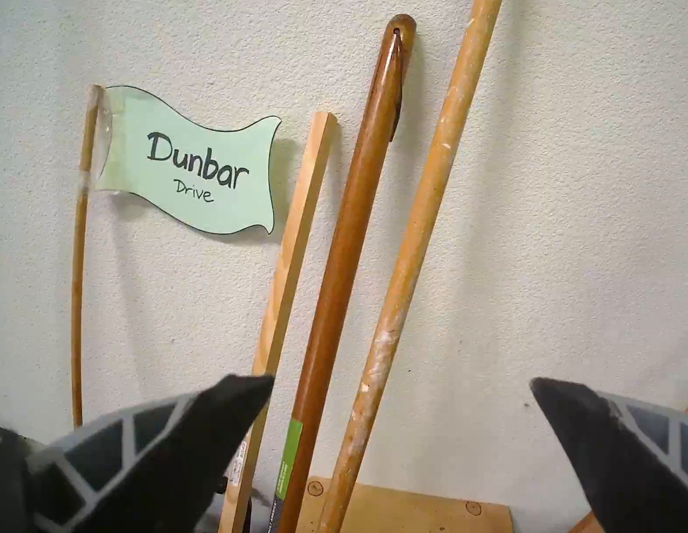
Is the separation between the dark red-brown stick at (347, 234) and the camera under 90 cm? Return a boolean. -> true
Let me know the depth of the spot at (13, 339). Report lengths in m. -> It's about 0.702 m away.
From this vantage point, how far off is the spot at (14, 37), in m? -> 0.494 m, roughly.
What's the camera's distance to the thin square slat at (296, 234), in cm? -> The camera is 45.4 cm from the thin square slat at (296, 234).
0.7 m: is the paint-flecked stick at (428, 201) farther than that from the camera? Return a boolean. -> false
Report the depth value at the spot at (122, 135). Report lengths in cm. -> It's roughly 51.8 cm from the lens.
